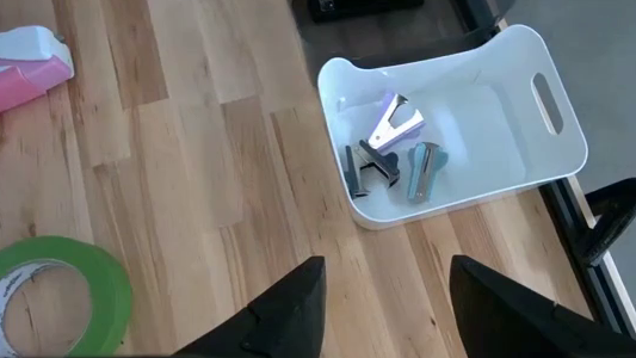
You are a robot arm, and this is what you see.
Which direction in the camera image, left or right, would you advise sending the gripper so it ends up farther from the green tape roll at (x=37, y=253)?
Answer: right
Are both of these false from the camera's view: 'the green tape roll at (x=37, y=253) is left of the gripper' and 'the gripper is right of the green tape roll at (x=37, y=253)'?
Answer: no
